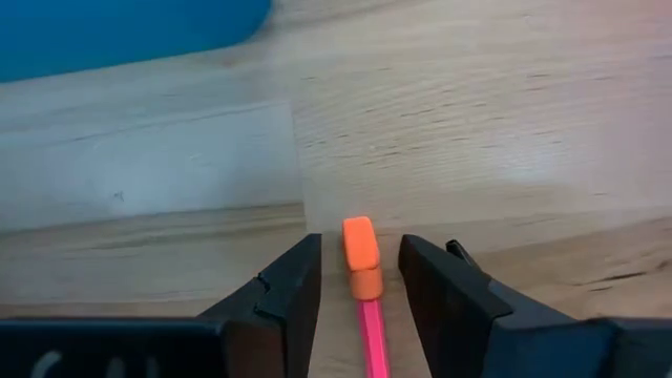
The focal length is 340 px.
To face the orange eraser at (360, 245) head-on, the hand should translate 0.3 cm to the left and 0.5 cm up.
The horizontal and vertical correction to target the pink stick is 0.0 cm to the right and 1.9 cm down.
